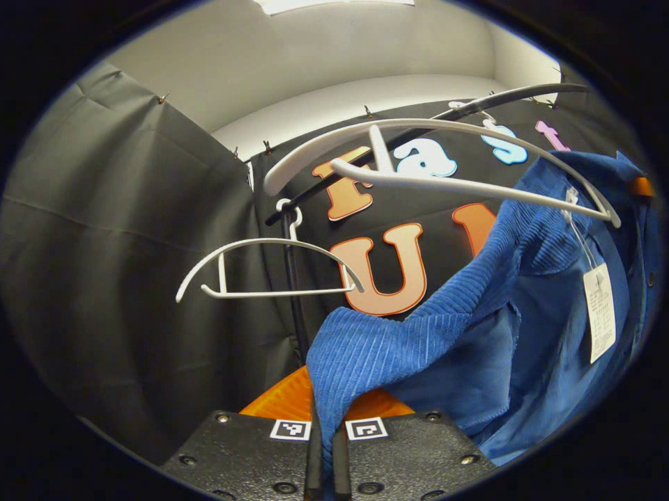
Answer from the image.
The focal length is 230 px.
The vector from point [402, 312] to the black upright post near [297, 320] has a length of 467 millimeters.
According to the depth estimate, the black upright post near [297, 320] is 344 millimeters from the camera.
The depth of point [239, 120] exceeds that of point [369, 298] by 797 millimeters.
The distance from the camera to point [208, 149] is 684 millimeters.
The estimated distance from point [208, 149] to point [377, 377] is 941 millimeters.
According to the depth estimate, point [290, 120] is 1370 millimeters from the camera.
